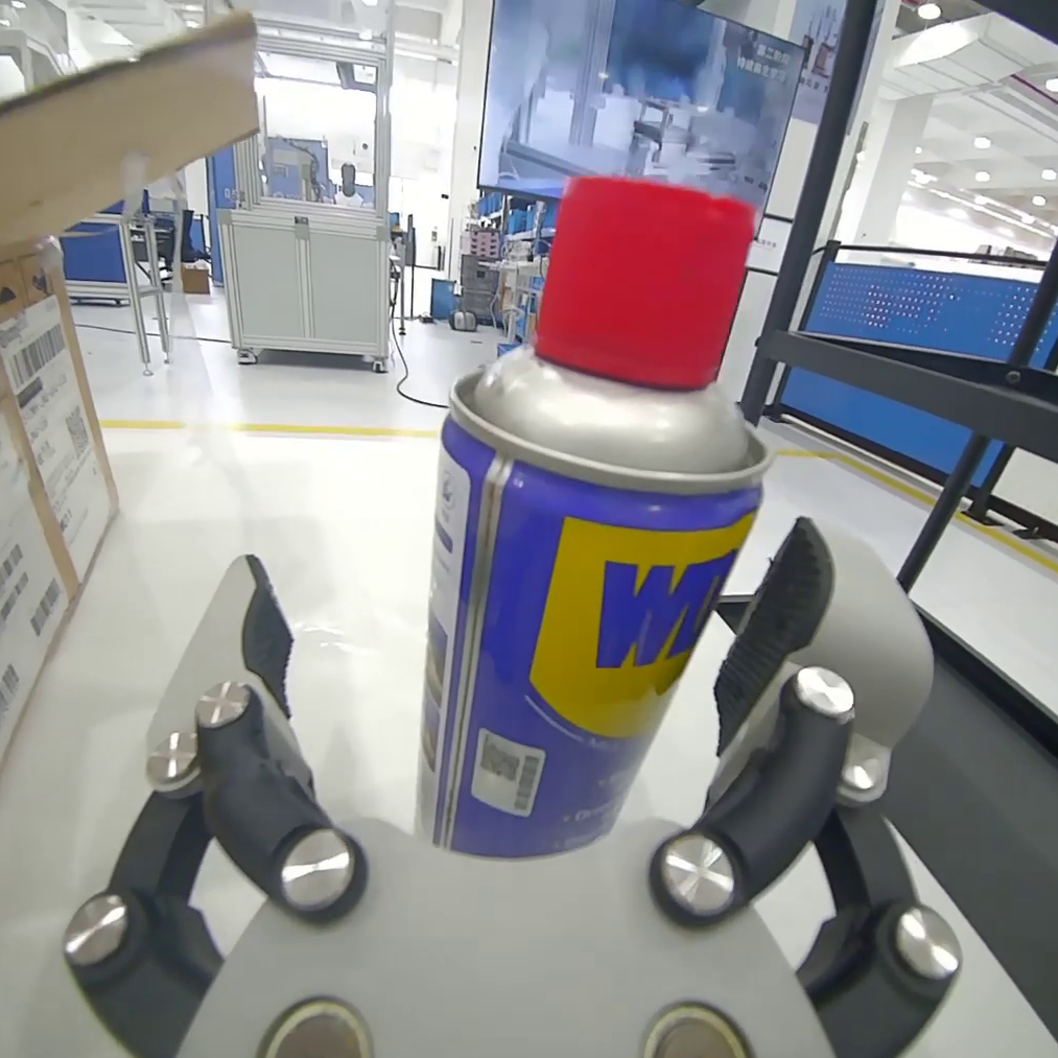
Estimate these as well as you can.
| width of the red cap in scene (centimeters) | 3 |
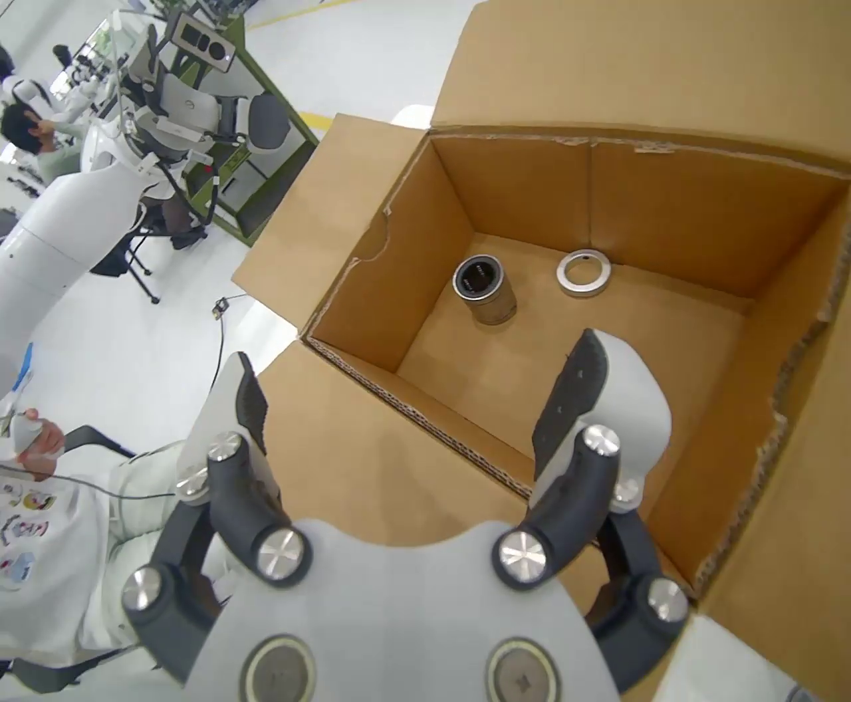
| width of the cylindrical bearing at column 480, row 281 in scene (centimeters) | 5 |
